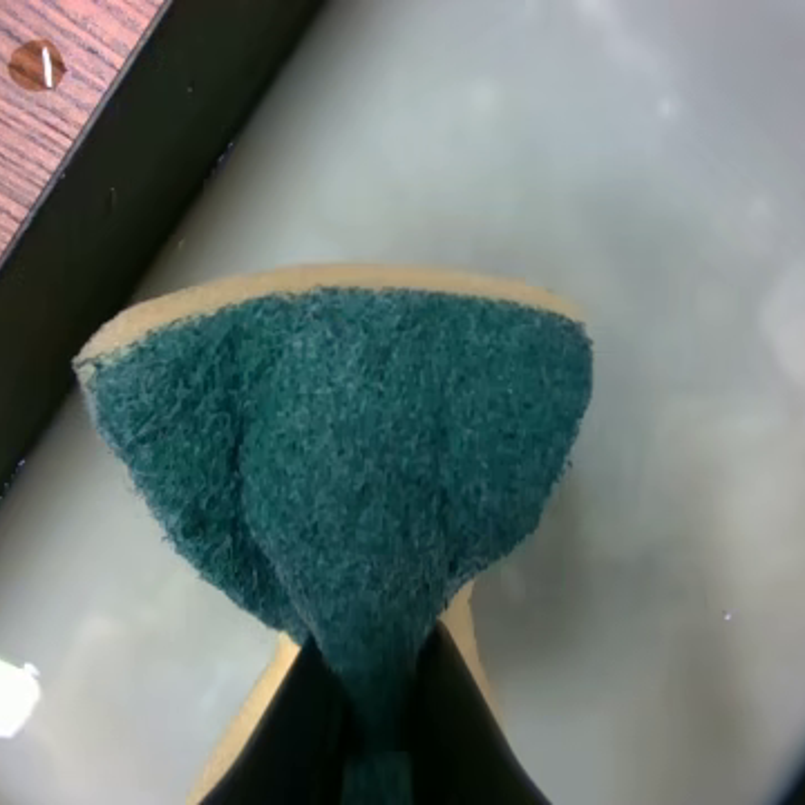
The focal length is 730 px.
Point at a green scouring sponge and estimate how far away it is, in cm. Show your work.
Position in the image: (341, 403)
Opposite edges: (221, 586), (586, 336)
Size in pixels = sqrt((586 - 221)^2 + (586 - 336)^2) = 442 px
True size ≈ 4.9 cm
Distance from the camera = focal length * true size / size in pixels = 730 * 4.9 / 442 = 8.1 cm
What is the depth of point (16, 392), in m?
0.125
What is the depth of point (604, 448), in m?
0.150
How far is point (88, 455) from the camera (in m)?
0.144
